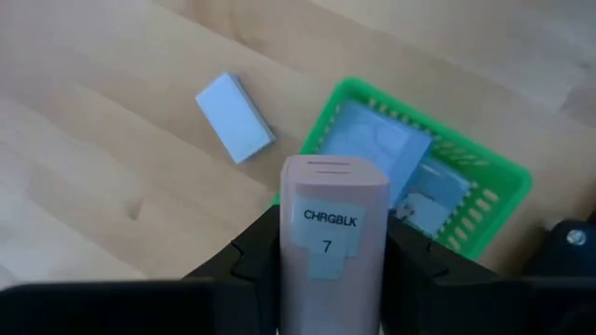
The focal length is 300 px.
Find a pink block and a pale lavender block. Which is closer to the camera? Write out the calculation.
Pink block: pixel (332, 236), depth ≈ 7.1 cm
Pale lavender block: pixel (235, 118), depth ≈ 23.0 cm
Depths: 7.1 < 23.0
Answer: pink block
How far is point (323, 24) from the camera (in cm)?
21.9
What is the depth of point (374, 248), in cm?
7.2
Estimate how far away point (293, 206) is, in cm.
7.0
